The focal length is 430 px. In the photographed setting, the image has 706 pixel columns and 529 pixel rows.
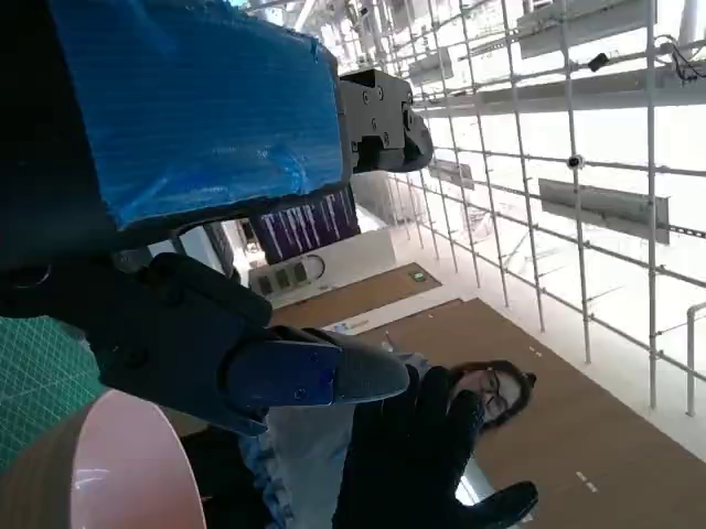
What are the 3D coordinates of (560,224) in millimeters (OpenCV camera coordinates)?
(1672, -344, 3439)

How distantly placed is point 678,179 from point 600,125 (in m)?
0.591

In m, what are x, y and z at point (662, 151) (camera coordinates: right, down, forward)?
(1.771, -0.661, 2.439)

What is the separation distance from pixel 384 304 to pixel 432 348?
1.070m

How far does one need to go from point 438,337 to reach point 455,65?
2.518 metres

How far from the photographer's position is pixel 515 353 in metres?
3.272

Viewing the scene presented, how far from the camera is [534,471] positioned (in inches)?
90.69

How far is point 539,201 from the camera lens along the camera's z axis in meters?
3.556

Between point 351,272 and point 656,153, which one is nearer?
point 656,153

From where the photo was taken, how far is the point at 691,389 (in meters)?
2.600

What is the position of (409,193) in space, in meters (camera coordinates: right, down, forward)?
(0.734, -0.934, 5.468)

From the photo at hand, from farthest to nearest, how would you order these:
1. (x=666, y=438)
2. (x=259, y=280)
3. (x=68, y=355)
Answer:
1. (x=259, y=280)
2. (x=666, y=438)
3. (x=68, y=355)

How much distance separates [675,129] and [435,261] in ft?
10.163

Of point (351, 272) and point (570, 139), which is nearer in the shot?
point (570, 139)

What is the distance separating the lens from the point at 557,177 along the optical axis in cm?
328.4

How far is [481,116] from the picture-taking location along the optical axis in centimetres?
390.1

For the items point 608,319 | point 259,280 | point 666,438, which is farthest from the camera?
point 259,280

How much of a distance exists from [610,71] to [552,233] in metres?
1.329

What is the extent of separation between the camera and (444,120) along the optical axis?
451.8 cm

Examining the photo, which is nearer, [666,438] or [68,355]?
[68,355]

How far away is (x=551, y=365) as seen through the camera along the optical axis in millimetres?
3042

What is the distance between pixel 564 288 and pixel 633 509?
1.963 meters

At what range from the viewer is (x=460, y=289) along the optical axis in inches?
175.27
